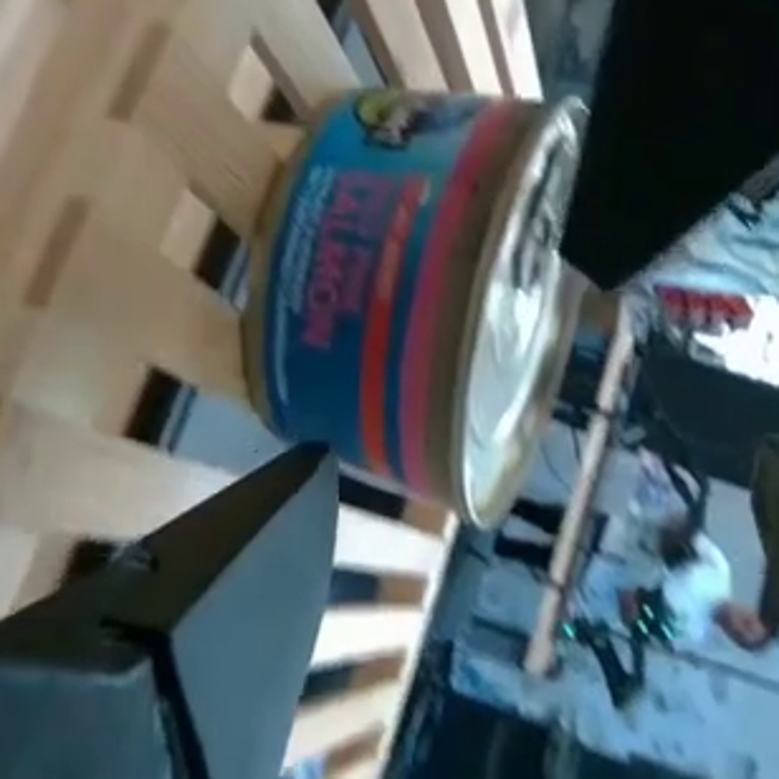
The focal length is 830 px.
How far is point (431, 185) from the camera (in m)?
0.14
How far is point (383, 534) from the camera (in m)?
0.27
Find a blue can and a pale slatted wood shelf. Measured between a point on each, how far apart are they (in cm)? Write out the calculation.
Blue can: pixel (398, 289), depth: about 13.5 cm
Pale slatted wood shelf: pixel (132, 115), depth: about 10.8 cm
Offset in the image plane: about 4.0 cm
Depth offset = 13.5 - 10.8 = 2.7 cm
Distance = sqrt(offset in the image plane^2 + depth offset^2) = sqrt(4.0^2 + 2.7^2) = 4.8 cm
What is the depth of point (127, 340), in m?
0.12
